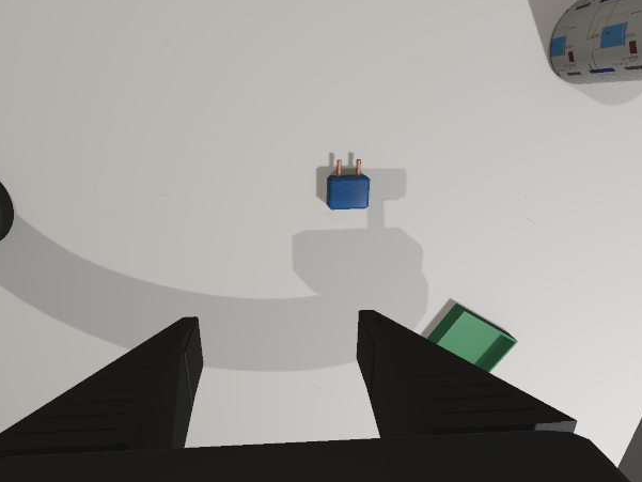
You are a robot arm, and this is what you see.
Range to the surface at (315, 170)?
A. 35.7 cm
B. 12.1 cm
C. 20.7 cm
A
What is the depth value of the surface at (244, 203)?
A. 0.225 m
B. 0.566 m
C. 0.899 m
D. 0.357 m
D
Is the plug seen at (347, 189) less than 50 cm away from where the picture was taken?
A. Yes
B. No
A
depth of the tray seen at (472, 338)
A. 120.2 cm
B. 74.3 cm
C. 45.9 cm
C
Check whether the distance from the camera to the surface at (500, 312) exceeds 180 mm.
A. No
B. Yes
B
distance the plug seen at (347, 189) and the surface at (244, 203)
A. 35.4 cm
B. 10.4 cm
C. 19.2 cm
B
